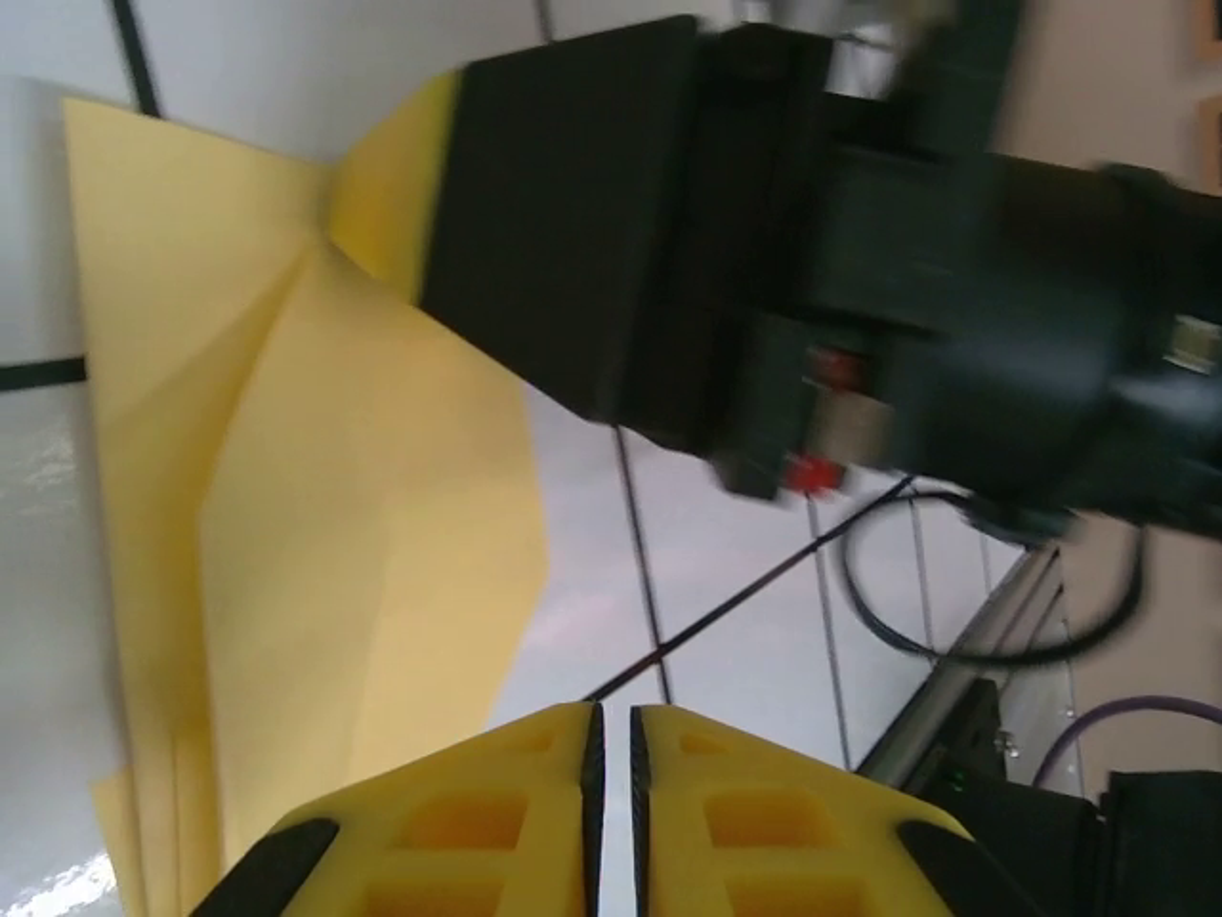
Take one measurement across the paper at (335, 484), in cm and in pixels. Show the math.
Actual span ~ 8.8 cm
Edges: (105, 509), (531, 464)
Span in the image = sqrt((531 - 105)**2 + (509 - 464)**2) = 428 px
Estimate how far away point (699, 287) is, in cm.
11.4
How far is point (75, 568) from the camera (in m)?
0.11
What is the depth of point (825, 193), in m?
0.09
